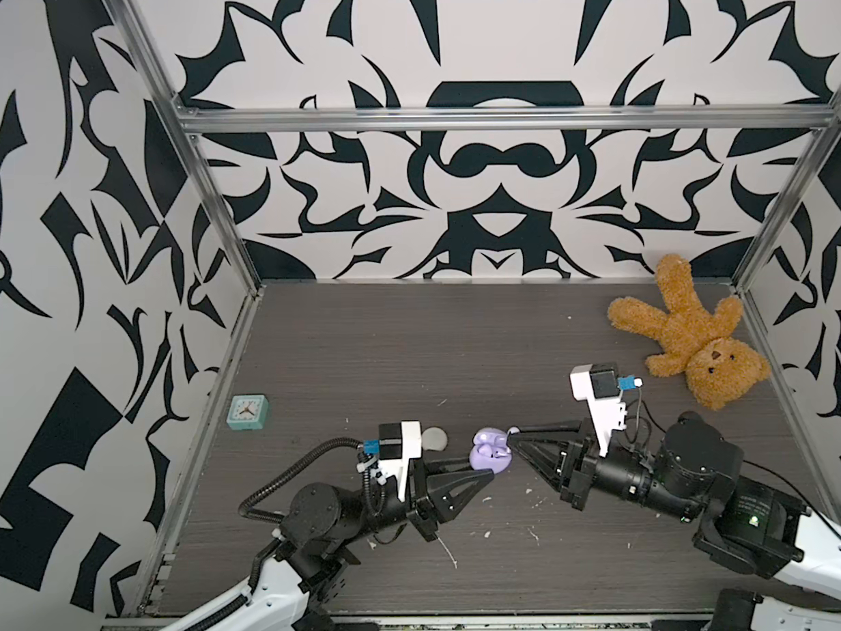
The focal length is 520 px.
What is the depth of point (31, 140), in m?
0.650
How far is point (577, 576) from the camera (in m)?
0.830
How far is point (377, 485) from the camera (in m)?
0.593
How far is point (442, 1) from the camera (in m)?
0.820
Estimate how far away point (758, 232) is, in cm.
117.6
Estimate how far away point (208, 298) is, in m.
1.102
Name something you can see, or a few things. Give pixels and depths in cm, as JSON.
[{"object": "brown teddy bear", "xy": [721, 371], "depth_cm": 98.1}, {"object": "small teal square clock", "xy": [250, 411], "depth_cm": 99.0}]
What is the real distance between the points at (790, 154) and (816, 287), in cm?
26.8
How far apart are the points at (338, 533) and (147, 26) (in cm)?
87.2
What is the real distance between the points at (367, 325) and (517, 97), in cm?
58.3
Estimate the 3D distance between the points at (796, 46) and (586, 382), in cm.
77.7
